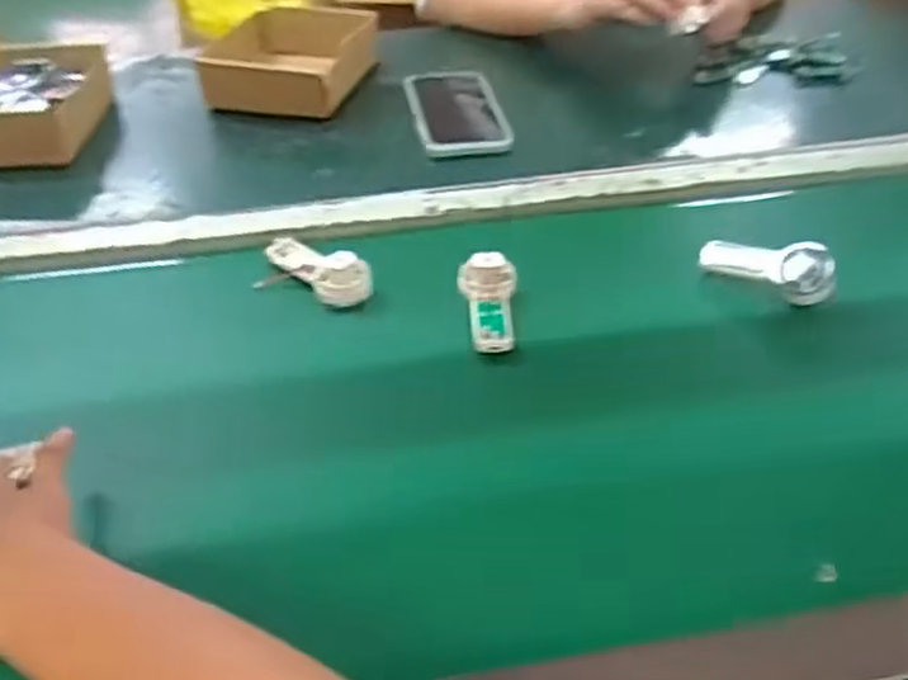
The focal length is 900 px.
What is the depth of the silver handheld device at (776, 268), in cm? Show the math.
Edge pixels: (699, 265), (836, 267)
Physical size across the line of sight ≈ 10.0 cm
Apparent size = √((836 - 699)² + (267 - 265)²) = 137 px
Depth = focal length · physical size / apparent size = 900 · 10.0 / 137 = 65.7 cm
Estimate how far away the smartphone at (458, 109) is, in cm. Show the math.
Edge pixels: (405, 78), (511, 147)
Physical size across the line of sight ≈ 12.2 cm
Apparent size = √((511 - 405)² + (147 - 78)²) = 126 px
Depth = focal length · physical size / apparent size = 900 · 12.2 / 126 = 87.1 cm
